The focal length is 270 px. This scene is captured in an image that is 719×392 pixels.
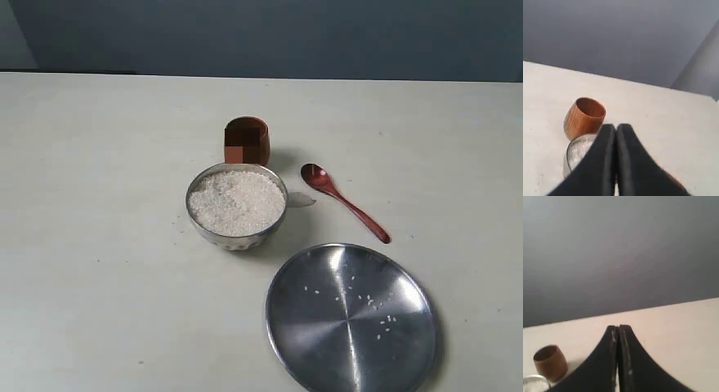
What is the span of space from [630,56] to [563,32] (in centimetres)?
32.5

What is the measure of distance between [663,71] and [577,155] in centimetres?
94.7

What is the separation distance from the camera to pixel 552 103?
64.7 centimetres

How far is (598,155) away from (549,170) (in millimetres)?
430

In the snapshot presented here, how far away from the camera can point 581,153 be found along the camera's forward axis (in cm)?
48.3

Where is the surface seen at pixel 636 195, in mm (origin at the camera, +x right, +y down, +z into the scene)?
(4, 24, 70)

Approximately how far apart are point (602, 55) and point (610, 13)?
18.7 centimetres

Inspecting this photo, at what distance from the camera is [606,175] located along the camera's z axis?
0.081m

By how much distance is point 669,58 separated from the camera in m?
1.309

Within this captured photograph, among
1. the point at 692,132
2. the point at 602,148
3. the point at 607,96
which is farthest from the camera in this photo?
the point at 692,132

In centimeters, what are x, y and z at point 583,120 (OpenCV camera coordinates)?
(-7.3, 4.4, 53.2)

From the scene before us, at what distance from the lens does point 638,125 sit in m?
0.737

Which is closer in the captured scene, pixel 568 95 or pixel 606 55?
pixel 568 95

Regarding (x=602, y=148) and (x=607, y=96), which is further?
(x=607, y=96)

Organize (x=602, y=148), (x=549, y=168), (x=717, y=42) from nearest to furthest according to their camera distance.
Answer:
(x=602, y=148) → (x=549, y=168) → (x=717, y=42)

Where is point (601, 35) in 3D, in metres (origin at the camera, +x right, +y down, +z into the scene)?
(-0.079, -0.252, 1.087)

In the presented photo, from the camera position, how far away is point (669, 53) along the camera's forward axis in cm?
128.9

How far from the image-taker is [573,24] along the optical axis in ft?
3.321

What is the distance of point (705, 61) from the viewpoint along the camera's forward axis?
1.452m

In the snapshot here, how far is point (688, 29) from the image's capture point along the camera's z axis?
4.082 ft

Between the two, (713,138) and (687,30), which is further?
(687,30)

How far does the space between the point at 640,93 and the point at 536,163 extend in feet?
1.597

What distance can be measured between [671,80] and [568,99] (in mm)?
823
